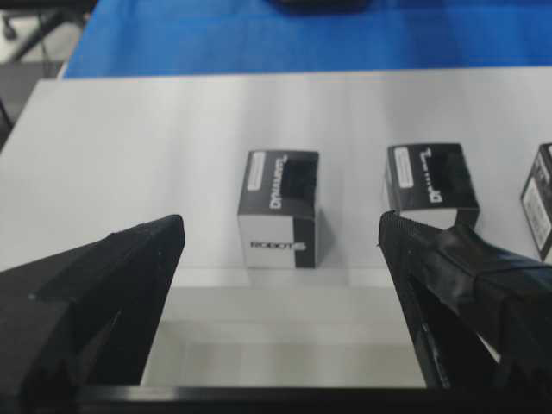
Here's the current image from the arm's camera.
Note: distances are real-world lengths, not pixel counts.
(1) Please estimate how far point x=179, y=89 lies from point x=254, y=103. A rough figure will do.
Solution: 3 inches
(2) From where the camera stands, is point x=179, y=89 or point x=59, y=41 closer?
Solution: point x=179, y=89
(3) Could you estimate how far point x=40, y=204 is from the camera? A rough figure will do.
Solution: 17 inches
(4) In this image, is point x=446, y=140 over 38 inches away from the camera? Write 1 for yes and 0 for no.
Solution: 0
